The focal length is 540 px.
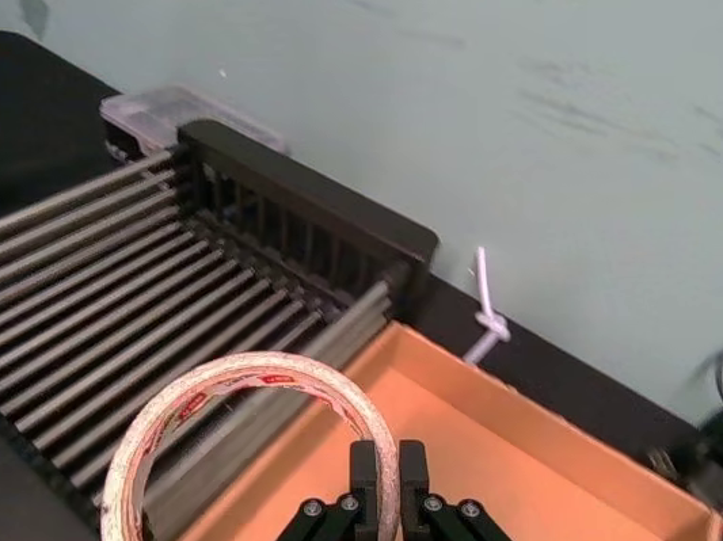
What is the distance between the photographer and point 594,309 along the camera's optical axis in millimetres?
374

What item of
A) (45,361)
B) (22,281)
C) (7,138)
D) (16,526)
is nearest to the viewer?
(16,526)

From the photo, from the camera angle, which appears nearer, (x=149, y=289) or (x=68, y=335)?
(x=68, y=335)

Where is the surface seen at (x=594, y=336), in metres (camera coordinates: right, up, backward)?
(0.170, -0.049, -0.384)

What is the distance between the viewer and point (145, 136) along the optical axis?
46.6 centimetres

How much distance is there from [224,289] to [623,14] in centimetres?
29.8

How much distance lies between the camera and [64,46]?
26.89 inches

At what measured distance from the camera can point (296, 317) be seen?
0.38 m

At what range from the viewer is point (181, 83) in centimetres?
56.3

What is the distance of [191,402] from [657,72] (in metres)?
0.29

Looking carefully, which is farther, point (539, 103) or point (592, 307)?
point (592, 307)

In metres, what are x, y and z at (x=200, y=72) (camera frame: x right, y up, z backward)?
(-0.159, 0.195, -0.536)

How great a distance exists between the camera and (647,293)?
0.34m

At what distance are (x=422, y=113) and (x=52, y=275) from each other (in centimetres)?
27.9

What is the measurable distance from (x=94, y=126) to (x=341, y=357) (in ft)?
1.39

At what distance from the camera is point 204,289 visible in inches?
15.18

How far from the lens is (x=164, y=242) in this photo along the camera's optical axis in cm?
42.4

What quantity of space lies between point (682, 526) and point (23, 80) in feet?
2.46

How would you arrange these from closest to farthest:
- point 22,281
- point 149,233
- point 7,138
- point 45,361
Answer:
point 45,361
point 22,281
point 149,233
point 7,138

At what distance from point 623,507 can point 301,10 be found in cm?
41.1

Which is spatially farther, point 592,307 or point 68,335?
point 592,307

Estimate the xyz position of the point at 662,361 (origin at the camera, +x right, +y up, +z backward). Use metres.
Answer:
(0.206, -0.062, -0.358)

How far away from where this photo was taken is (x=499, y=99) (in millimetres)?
353
